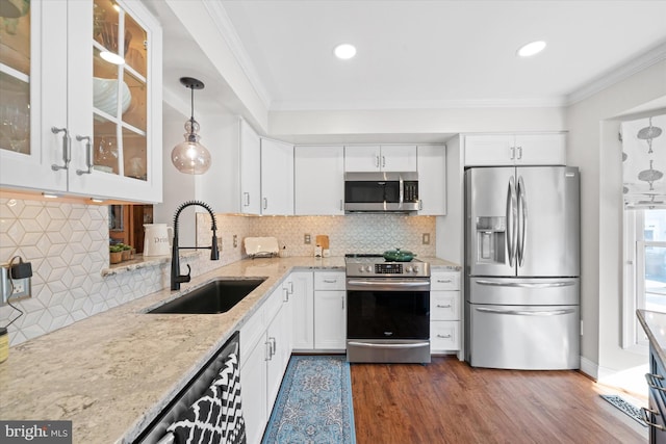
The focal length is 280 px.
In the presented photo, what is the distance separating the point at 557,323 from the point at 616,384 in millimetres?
562

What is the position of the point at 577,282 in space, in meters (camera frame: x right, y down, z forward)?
(2.20, 0.54, 2.56)

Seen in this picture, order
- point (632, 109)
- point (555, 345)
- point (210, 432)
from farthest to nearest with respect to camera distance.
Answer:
1. point (555, 345)
2. point (632, 109)
3. point (210, 432)

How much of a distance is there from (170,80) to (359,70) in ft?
4.40

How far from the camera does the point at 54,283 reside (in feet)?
3.72

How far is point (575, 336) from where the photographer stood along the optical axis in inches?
101

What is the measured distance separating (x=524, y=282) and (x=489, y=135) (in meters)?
1.42

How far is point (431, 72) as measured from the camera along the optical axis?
225 centimetres

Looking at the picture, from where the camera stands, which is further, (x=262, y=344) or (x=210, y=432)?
(x=262, y=344)

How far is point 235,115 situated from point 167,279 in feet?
4.67

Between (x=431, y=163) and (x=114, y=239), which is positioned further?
(x=431, y=163)

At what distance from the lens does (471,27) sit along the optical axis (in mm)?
1726

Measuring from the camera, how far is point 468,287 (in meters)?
2.70

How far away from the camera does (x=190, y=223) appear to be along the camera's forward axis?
7.36 ft

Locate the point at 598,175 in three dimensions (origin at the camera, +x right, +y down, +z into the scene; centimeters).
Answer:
(224, -39, 239)

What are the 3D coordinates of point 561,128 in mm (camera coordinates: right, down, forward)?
(2186, -896, 2715)

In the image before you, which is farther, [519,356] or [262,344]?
[519,356]

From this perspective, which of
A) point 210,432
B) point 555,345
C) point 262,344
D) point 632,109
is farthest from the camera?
point 555,345

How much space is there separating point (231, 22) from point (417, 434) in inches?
110

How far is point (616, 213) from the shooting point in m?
2.36

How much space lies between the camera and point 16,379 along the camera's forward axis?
77 cm

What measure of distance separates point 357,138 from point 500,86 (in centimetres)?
134

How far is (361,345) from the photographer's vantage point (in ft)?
8.89
